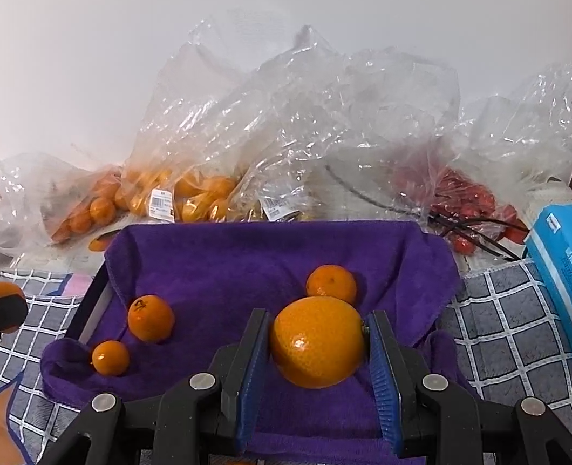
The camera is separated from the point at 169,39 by 0.363 metres.
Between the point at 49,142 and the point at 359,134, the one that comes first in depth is the point at 359,134.
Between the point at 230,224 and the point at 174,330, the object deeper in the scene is the point at 230,224.
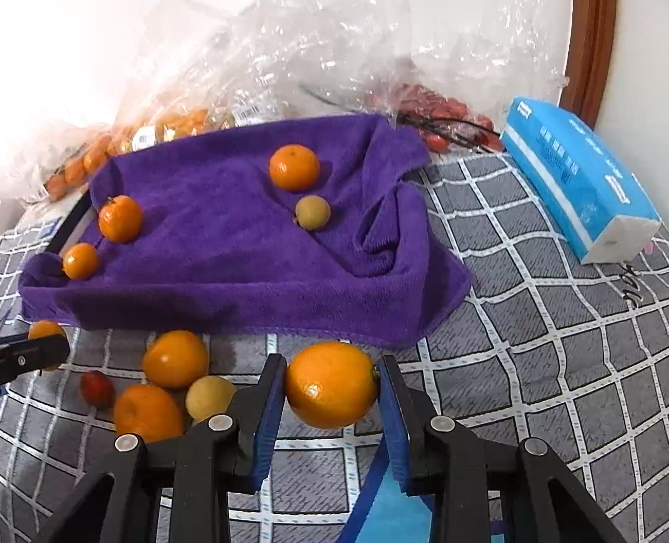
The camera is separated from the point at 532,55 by 0.250 metres.
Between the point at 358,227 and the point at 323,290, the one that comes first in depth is the point at 323,290.
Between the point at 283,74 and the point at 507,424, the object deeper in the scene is the point at 283,74.
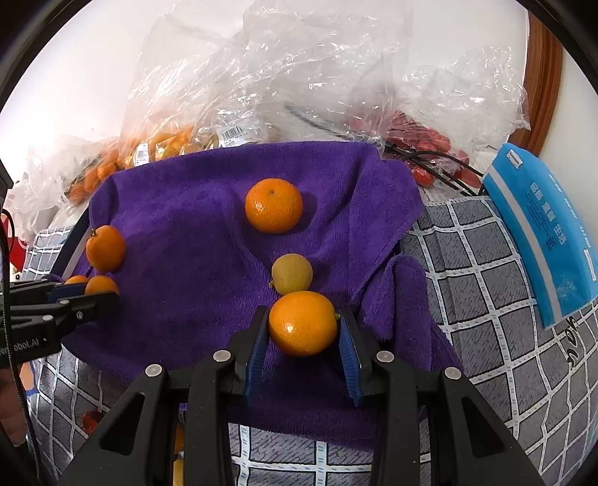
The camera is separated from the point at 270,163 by 0.195 metres.
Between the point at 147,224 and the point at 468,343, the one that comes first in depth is the point at 468,343.
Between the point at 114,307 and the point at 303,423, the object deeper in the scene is the point at 114,307.
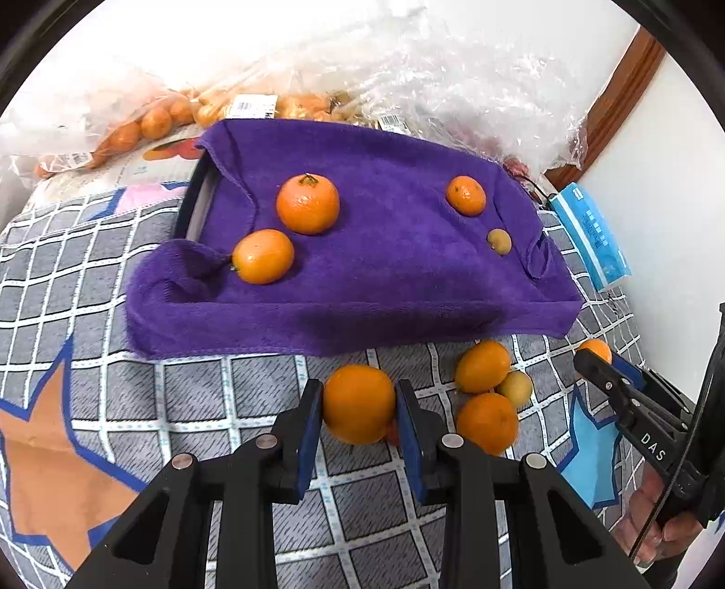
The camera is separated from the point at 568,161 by 0.372 metres.
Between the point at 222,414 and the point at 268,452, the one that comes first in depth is the point at 268,452.
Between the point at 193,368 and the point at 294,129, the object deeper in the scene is the point at 294,129.
